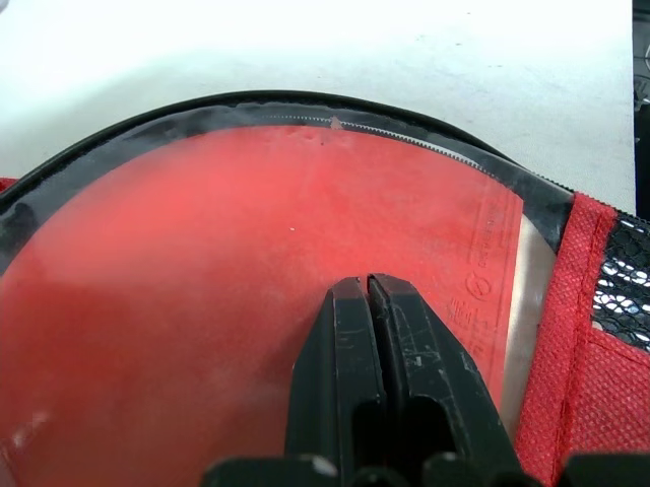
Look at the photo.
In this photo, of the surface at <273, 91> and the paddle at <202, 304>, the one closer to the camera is the paddle at <202, 304>.
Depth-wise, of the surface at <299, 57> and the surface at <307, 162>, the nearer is the surface at <307, 162>.
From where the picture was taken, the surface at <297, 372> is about 6.9cm away.
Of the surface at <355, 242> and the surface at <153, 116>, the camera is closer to the surface at <355, 242>.
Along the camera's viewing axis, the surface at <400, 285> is 9.0cm out.
